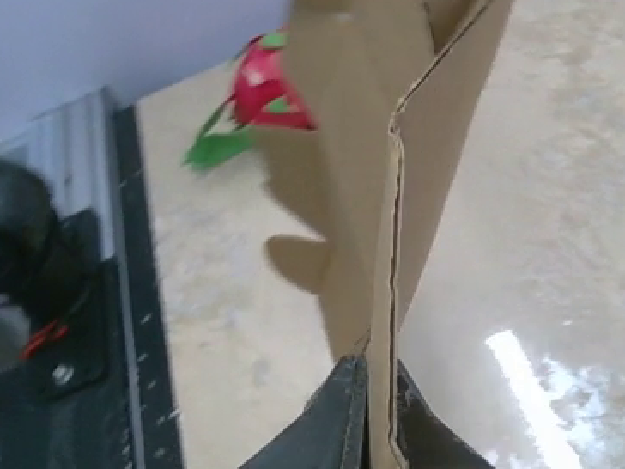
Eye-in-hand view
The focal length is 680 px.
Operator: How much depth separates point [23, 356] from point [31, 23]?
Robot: About 15.8 centimeters
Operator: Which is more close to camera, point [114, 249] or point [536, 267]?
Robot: Point [536, 267]
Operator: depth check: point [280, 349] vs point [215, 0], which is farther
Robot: Point [215, 0]
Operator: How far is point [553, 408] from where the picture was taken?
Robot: About 42.1 centimeters
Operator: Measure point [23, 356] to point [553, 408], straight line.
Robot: About 43.9 centimeters
